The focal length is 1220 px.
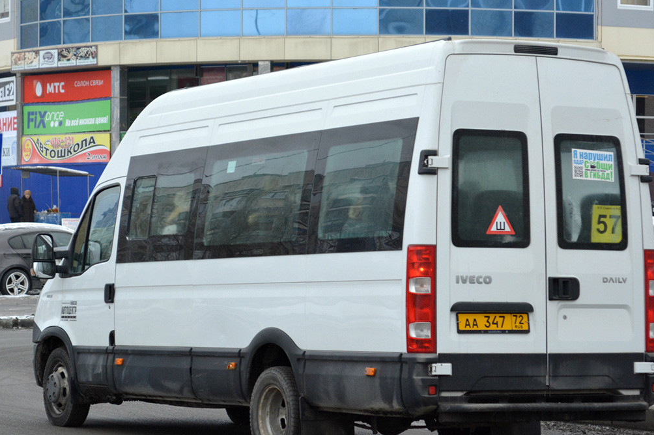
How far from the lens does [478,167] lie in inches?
295

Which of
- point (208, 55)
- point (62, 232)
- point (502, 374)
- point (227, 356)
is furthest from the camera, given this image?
point (208, 55)

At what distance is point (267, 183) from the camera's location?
8.69 m

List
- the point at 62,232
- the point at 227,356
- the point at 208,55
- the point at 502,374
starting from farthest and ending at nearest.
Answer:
the point at 208,55
the point at 62,232
the point at 227,356
the point at 502,374

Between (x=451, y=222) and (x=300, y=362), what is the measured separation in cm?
148

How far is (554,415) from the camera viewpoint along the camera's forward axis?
7.46m

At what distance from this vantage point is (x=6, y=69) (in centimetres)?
5091

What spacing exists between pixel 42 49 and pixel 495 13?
17.7 m

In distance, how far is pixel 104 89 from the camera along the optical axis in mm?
47388

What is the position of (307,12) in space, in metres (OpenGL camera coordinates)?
(-0.71, 7.36, -43.97)

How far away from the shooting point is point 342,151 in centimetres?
806

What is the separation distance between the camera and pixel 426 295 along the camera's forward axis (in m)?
7.22

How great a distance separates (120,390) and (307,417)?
8.13 feet

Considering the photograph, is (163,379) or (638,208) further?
(163,379)

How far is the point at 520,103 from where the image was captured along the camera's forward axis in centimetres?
767

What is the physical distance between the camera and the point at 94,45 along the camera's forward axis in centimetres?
4638

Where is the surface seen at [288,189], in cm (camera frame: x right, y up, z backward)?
(-27, 20, -847)

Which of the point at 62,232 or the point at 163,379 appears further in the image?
the point at 62,232

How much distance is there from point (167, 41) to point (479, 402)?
39148 millimetres

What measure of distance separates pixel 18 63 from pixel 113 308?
134 feet

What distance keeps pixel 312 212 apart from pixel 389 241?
2.95 ft

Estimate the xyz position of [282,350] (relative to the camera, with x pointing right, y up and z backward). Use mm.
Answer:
(-309, -917, -8446)
